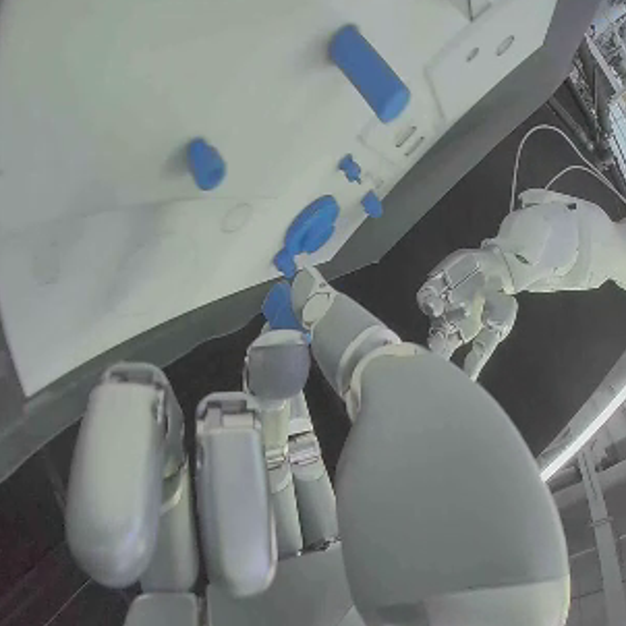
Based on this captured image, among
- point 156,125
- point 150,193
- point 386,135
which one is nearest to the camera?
point 156,125

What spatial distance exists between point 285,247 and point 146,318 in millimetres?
142

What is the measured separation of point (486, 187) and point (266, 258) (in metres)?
0.696

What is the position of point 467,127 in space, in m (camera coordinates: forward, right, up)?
(0.344, 0.212, 0.228)

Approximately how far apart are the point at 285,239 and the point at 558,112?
79.0cm

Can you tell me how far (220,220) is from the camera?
7.01 inches

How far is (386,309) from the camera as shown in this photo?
912 mm

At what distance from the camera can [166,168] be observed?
0.103m

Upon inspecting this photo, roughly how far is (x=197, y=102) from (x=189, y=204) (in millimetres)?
61

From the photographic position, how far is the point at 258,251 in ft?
0.831

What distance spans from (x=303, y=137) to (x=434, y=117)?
0.568ft

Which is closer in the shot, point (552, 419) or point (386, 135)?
point (386, 135)

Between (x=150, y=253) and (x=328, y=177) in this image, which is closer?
(x=150, y=253)

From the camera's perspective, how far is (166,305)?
0.664 ft

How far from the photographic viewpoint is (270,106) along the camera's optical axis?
0.116 m

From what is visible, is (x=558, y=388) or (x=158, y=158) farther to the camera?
(x=558, y=388)

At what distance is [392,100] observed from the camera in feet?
0.324

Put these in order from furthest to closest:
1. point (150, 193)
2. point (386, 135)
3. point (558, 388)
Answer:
1. point (558, 388)
2. point (386, 135)
3. point (150, 193)

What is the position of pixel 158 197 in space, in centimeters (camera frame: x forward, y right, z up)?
(11.0, -6.6, 4.1)

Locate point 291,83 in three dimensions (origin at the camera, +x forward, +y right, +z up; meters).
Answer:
(0.112, -0.012, 0.082)

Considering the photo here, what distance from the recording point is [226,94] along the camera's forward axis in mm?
96

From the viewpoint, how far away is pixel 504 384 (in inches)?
37.03

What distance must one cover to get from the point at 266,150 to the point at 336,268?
0.416 m
